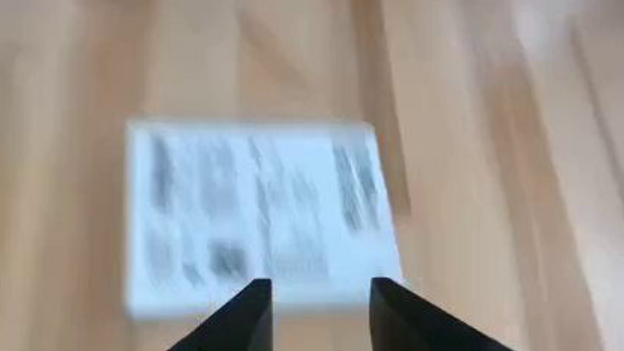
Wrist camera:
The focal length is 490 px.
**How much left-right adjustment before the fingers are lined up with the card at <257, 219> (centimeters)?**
Left 2.1 cm.

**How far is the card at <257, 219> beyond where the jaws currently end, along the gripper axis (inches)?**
Approx. 4.1 in.

